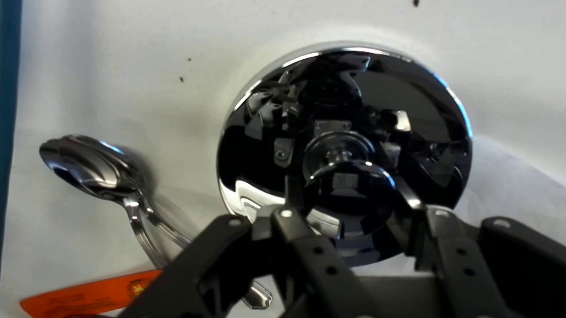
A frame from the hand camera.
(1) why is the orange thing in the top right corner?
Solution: it's actually at the bottom left
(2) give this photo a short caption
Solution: gripper over a shiny lid beside spoons
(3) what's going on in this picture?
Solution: a black gripper is reaching over a shiny, round, knobbed lid on a pale surface, with metal spoons and part of an orange object off to the left.
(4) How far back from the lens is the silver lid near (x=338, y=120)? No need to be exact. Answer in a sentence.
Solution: Looking through the camera, the silver lid near (x=338, y=120) is about 0.16 m away.
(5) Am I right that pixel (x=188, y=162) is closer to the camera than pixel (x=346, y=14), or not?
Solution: Nope.
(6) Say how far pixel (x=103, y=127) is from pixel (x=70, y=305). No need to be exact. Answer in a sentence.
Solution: The segment joining pixel (x=103, y=127) and pixel (x=70, y=305) has a length of 0.14 m.
